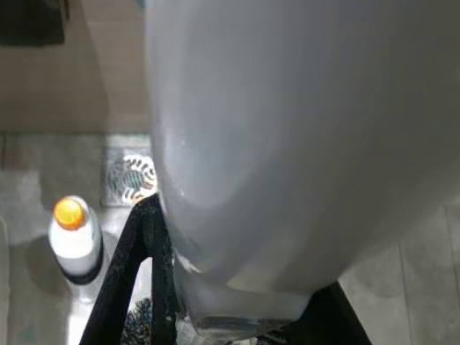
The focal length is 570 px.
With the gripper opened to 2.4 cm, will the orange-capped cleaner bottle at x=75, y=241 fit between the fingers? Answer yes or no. No.
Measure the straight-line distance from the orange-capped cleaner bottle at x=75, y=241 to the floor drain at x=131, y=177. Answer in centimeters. I'd say 31.3 cm.
